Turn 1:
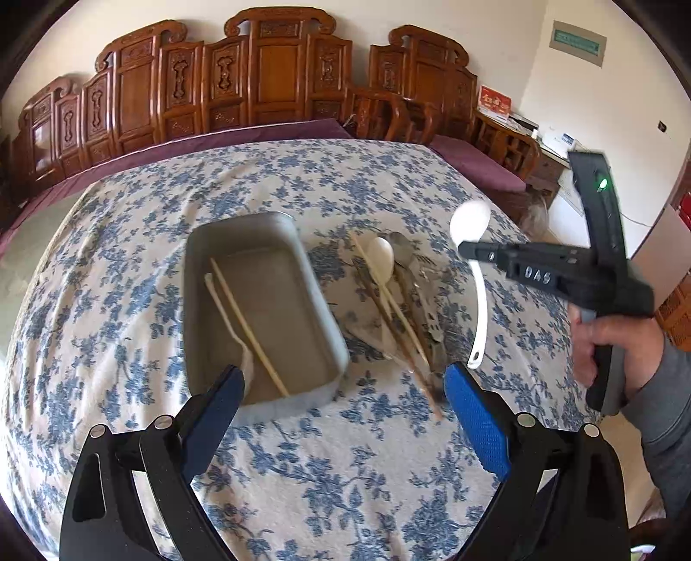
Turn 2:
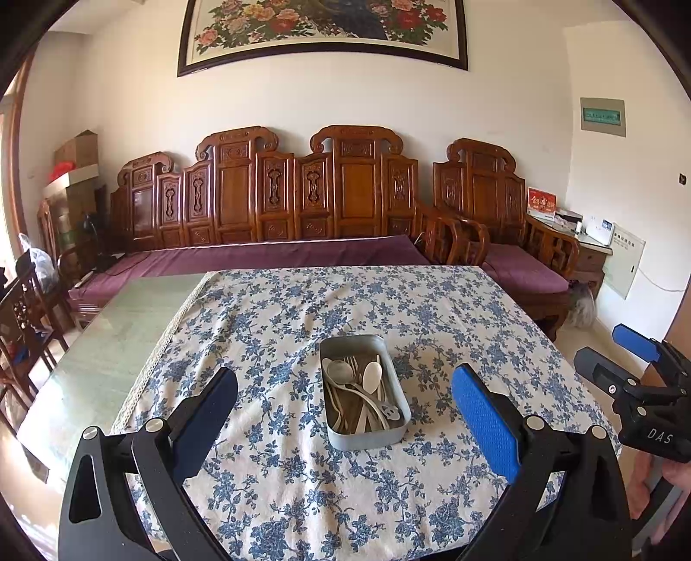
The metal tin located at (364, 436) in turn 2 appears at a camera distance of thirty-three centimetres.
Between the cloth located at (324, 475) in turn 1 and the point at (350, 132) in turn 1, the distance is one hundred twenty centimetres.
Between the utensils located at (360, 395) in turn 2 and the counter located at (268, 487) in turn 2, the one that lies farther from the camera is the utensils.
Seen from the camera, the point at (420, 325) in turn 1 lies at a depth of twenty-eight centimetres.
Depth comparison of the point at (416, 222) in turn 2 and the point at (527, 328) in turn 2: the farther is the point at (416, 222) in turn 2.
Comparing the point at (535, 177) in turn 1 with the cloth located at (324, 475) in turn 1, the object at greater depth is the point at (535, 177) in turn 1.
